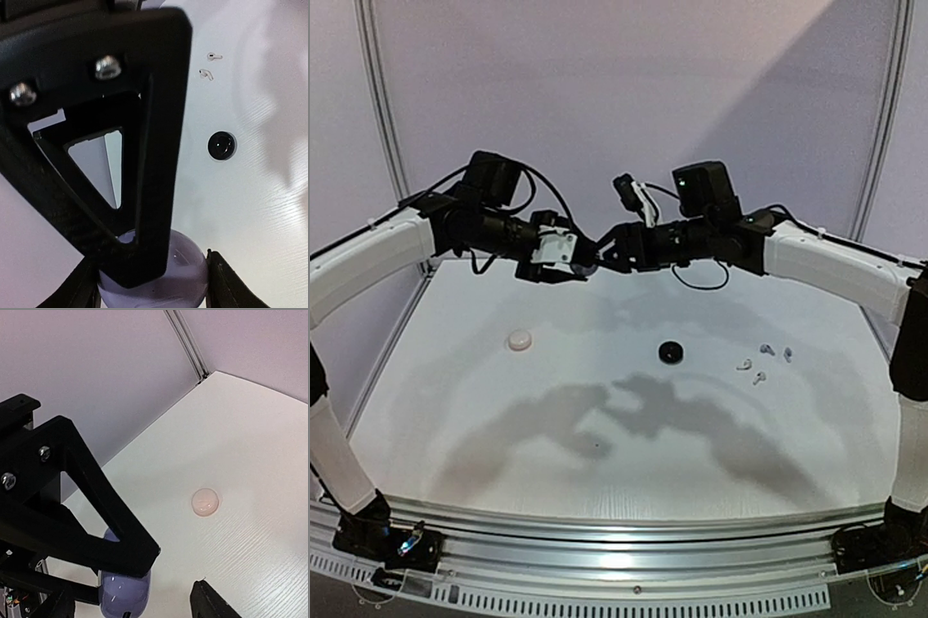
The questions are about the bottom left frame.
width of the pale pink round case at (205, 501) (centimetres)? 4.9 cm
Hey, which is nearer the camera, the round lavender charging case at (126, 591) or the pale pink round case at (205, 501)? The round lavender charging case
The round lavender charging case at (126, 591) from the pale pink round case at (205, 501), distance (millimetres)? 336 mm
